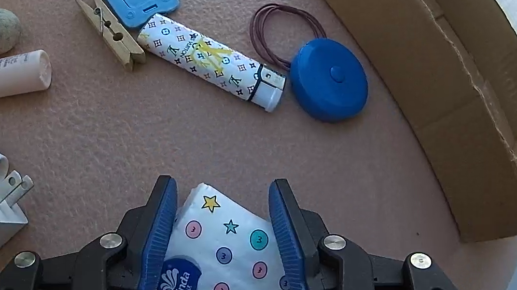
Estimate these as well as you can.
If the tissue pack located at x=236, y=279 tows the blue tape measure located at x=330, y=82 behind it, which way is the pair heading in the image, left or right?
A: right
B: left
B
Which side of the tissue pack located at x=236, y=279 needs a block so the blue tape measure located at x=330, y=82 can't slide sideways into it, left or right, from the camera's view?
A: left
B: right
B
If the camera's view of one object were obstructed by the other after lining them up, which would be getting obstructed, the blue tape measure located at x=330, y=82 or the tissue pack located at x=236, y=279?
A: the tissue pack
B: the blue tape measure
B
Suppose the lens is sharp at the distance of the tissue pack located at x=236, y=279. Is the blue tape measure located at x=330, y=82 blurry from being behind the focus or in front of the focus?
A: behind the focus
B: in front of the focus
A
